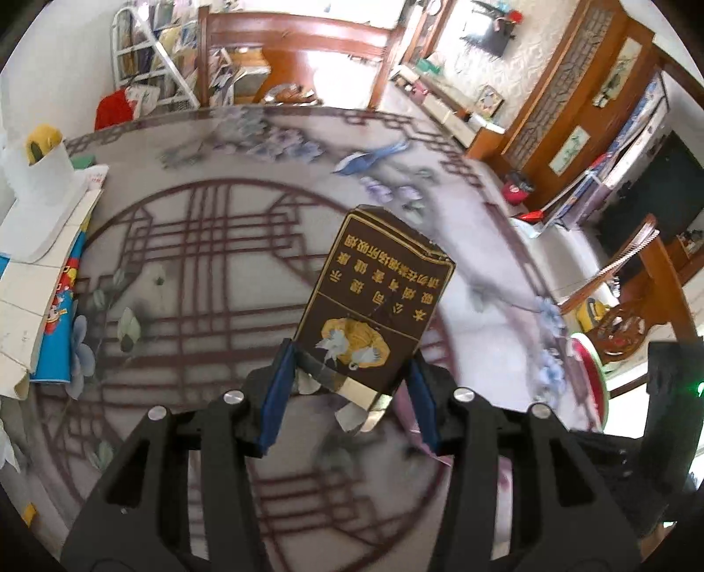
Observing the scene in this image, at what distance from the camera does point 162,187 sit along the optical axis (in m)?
0.264

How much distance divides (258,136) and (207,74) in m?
0.219

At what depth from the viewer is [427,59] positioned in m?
2.742

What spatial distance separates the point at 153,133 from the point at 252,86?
1510mm

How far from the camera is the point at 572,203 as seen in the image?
178.3 cm

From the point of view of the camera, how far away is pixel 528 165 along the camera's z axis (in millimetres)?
1881

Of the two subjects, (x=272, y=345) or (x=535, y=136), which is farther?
(x=535, y=136)

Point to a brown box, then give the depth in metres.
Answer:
(379, 303), 0.103 metres

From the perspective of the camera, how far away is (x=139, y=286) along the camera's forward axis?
198 millimetres

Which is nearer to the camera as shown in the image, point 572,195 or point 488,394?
point 488,394

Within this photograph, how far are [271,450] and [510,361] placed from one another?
0.254 meters

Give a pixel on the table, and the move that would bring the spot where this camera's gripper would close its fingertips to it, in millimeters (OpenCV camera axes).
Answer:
[198, 273], offset (-139, -38, 92)

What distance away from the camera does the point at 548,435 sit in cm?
4.8

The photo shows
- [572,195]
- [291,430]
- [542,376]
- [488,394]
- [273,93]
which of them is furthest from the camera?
[572,195]

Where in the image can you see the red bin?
(586, 356)

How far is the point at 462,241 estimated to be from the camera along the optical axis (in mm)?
332

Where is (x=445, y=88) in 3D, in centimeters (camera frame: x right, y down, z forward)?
(108.5, -212.8, 238.9)

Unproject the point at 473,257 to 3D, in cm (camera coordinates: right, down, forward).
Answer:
(15.8, -2.4, 32.2)

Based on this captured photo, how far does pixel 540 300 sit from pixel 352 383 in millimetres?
348

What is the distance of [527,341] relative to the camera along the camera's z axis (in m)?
0.273
